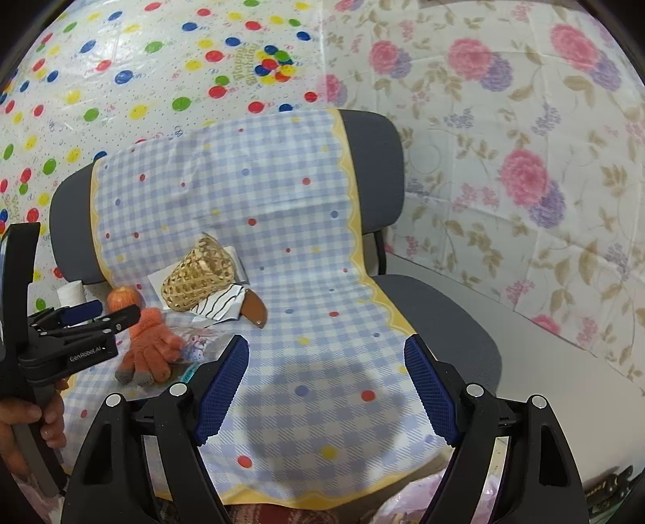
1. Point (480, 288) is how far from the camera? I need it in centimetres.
around 48.8 centimetres
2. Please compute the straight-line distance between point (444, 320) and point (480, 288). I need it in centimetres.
around 23.5 centimetres
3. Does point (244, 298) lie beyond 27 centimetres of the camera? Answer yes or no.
yes
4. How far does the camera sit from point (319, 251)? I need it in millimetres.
around 503 millimetres
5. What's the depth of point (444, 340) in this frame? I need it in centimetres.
around 30.1 centimetres
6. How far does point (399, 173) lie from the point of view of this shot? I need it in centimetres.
around 47.0 centimetres
